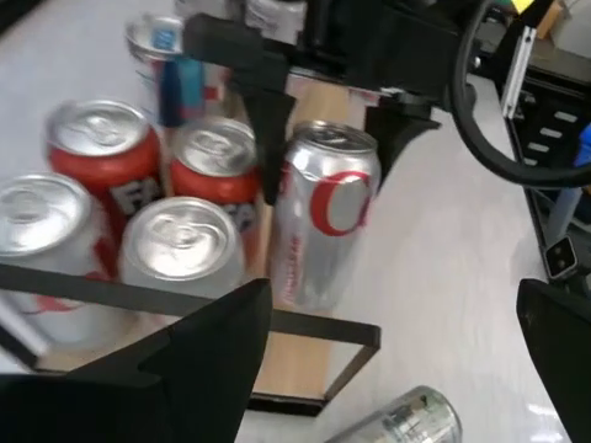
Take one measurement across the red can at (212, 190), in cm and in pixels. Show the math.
Actual span: about 5.1 cm
Opposite edges: (174, 190), (259, 190)
Span in the image = 259 - 174 = 85 px
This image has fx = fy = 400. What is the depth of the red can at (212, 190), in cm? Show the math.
Distance = focal length * actual span / span in the image = 400 * 5.1 / 85 = 24.0 cm
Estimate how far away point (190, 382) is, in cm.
6.5
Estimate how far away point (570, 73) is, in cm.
82.1
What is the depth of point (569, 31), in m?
3.160
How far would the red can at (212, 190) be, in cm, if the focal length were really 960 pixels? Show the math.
Distance = focal length * actual span / span in the image = 960 * 5.1 / 85 = 57.6 cm
